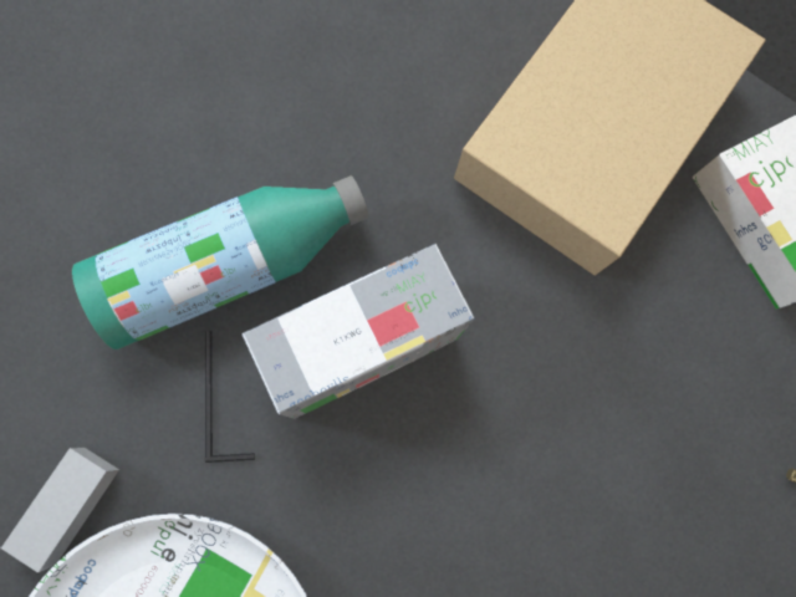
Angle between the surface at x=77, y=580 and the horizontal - 23 deg
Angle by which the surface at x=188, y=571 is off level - 0 deg
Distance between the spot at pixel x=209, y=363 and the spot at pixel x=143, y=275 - 3 inches
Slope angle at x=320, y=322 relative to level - 0 deg
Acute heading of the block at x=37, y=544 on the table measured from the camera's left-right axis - 59 deg
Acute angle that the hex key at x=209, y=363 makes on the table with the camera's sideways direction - 87 deg
